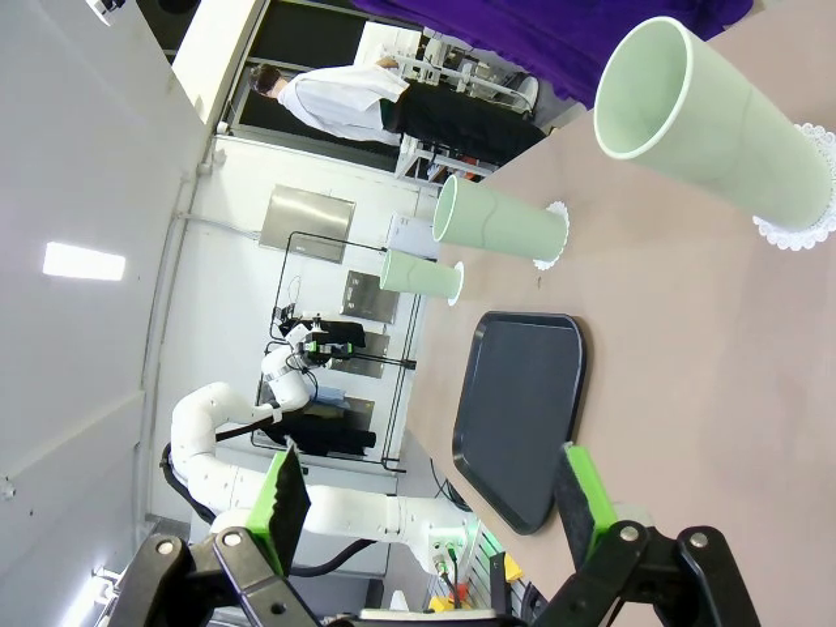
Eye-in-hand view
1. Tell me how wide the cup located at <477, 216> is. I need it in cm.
My estimate is 7.2 cm.
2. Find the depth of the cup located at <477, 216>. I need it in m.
It's 0.566 m away.
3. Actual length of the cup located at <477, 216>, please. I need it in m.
Maybe 0.176 m.
